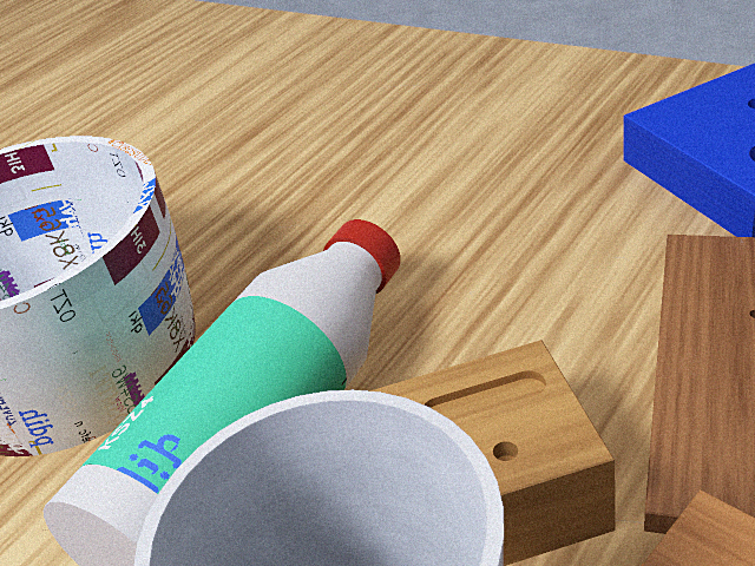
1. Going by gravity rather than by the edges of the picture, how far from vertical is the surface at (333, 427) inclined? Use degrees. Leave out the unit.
6
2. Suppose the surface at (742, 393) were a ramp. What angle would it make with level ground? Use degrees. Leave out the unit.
0
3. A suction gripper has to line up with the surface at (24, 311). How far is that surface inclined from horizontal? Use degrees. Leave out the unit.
90
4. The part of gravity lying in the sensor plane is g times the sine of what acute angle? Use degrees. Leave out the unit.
52
